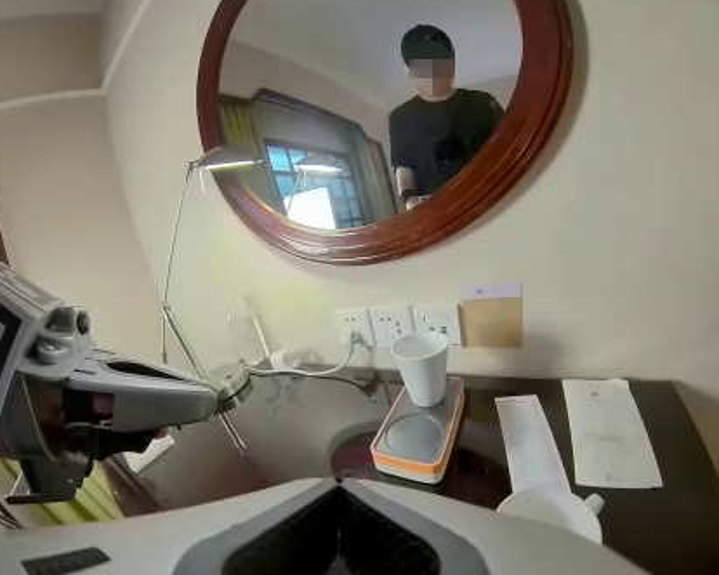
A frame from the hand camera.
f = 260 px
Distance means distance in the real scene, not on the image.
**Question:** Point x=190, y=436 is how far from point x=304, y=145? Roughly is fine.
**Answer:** Approximately 68 cm.

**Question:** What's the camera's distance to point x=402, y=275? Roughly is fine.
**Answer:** Approximately 50 cm.

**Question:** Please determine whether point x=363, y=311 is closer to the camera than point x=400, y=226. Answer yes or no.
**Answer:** No.

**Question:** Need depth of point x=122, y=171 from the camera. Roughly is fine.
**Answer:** Approximately 98 cm.

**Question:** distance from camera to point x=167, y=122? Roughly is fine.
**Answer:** Approximately 71 cm.

